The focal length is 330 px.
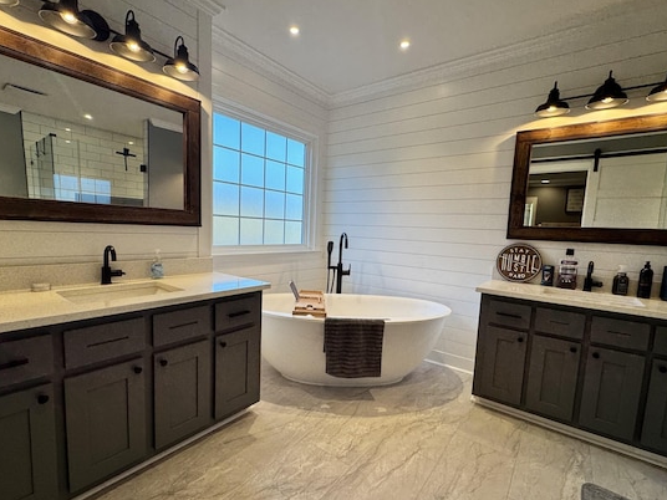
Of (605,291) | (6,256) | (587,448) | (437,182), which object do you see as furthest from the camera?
(437,182)

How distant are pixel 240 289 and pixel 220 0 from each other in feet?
6.52

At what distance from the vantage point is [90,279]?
188 centimetres

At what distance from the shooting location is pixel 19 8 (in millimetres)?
1618

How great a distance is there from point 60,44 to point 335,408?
109 inches

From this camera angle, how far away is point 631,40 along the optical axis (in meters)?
2.44

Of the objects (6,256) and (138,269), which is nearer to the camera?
(6,256)

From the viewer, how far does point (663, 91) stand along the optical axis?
85.7 inches

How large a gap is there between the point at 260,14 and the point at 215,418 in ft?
9.11

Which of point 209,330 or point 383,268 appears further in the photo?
point 383,268

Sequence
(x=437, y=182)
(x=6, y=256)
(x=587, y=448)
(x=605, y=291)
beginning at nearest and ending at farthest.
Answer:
(x=6, y=256) < (x=587, y=448) < (x=605, y=291) < (x=437, y=182)

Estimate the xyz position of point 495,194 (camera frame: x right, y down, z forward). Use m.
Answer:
(1.39, -0.47, 2.96)

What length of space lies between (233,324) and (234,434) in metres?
0.70

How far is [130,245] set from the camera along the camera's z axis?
2079 mm

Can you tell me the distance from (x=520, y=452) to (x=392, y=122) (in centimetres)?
298

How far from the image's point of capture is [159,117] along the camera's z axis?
2.19 meters

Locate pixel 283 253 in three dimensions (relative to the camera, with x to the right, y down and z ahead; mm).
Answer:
(-534, 42, 3467)

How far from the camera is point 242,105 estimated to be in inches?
118

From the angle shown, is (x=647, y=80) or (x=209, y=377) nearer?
(x=209, y=377)

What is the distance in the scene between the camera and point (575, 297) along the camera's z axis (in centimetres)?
225

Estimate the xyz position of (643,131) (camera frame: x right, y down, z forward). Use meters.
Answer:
(2.12, -0.80, 2.40)

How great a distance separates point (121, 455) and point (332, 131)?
3.52m

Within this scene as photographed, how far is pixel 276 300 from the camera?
10.5 feet
